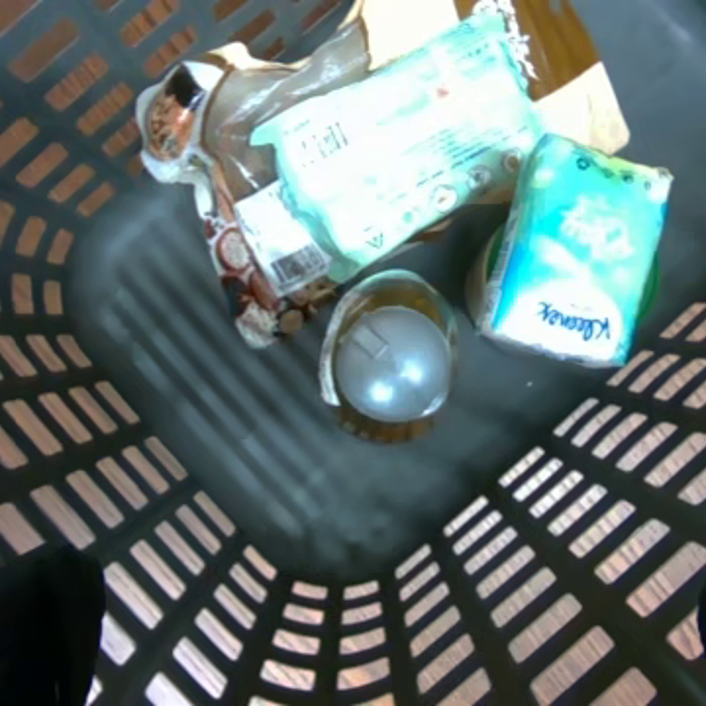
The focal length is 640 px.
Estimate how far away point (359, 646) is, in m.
0.261
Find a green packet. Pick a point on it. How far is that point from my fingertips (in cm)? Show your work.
Where the fingertips would meet: at (387, 580), depth ~ 9.5 cm
Green packet: at (412, 140), depth ~ 28.3 cm
Forward = object depth - fingertip depth = 28.3 - 9.5 = 18.8 cm
Right of the fingertips ~ 0.9 cm
Down from the fingertips ~ -12.9 cm
Straight-line distance = sqrt(forward**2 + right**2 + down**2) = sqrt(18.8**2 + 0.9**2 + (-12.9)**2) = 22.8 cm
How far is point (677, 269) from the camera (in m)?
0.342
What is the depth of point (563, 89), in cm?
31.3
